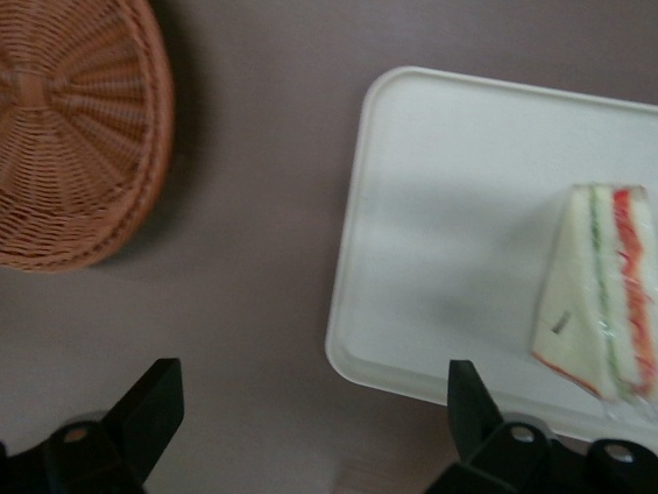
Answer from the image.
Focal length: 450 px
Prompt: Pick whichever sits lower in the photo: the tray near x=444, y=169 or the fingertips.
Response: the fingertips

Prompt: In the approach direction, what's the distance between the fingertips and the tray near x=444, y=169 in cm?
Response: 19.2 cm

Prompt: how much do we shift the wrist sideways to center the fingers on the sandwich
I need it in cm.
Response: 19.3 cm to the right

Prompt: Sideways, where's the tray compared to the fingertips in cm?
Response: 8.3 cm to the right

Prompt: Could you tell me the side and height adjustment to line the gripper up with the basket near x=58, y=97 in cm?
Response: 23.1 cm to the left, then 11.8 cm up

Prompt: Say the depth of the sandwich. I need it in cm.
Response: 32.3 cm

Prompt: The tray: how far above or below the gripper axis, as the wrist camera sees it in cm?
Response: 6.0 cm up

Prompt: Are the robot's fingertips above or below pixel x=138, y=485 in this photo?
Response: above

